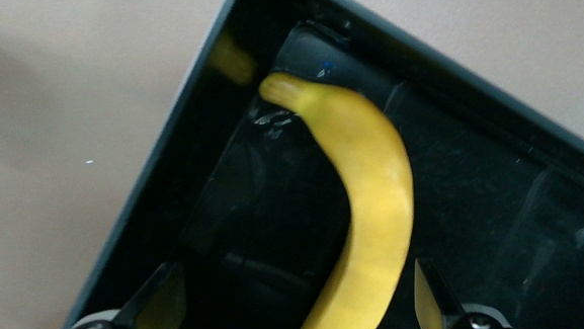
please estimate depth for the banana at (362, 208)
20.7cm
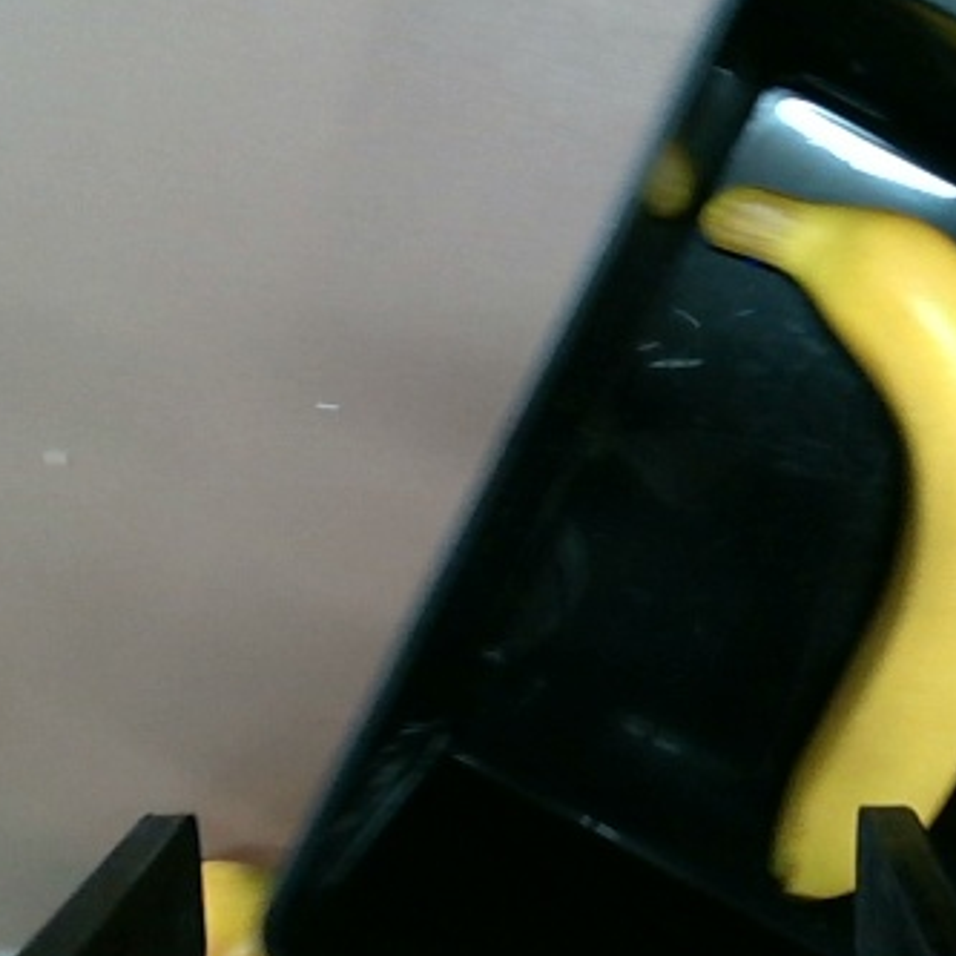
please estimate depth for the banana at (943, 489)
27.0cm
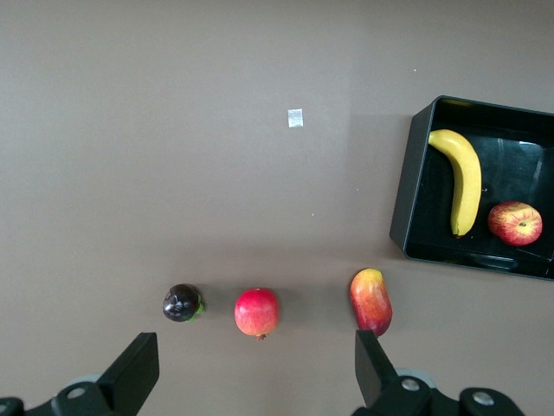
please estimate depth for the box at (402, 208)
54.1cm
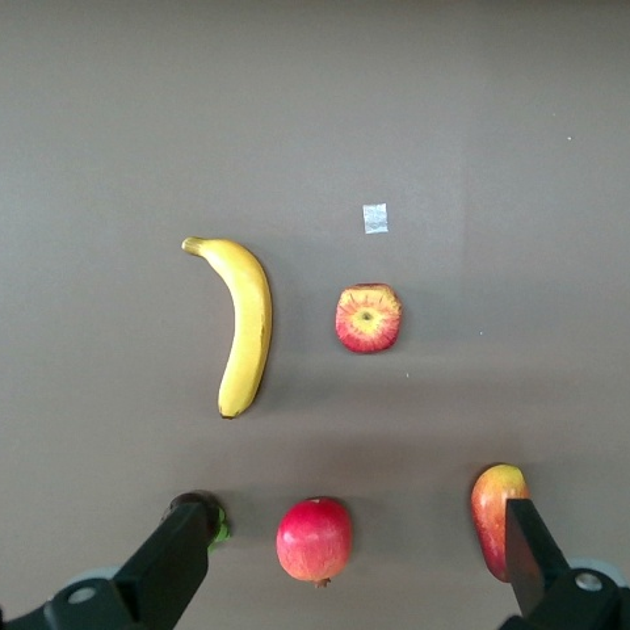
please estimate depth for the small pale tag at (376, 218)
53.1cm
